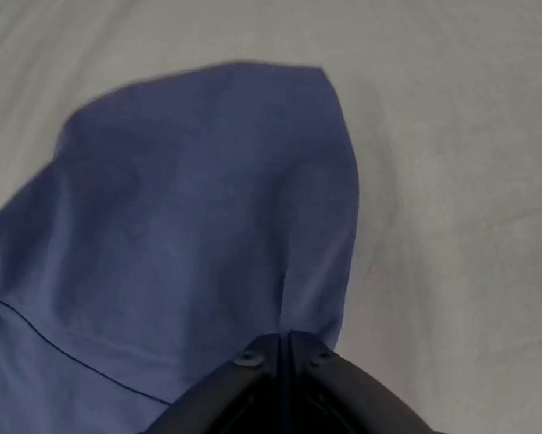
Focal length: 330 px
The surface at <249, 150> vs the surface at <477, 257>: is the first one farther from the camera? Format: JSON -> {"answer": true}
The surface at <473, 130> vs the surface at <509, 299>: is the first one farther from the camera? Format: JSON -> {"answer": true}
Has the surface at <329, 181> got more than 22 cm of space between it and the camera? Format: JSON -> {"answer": false}
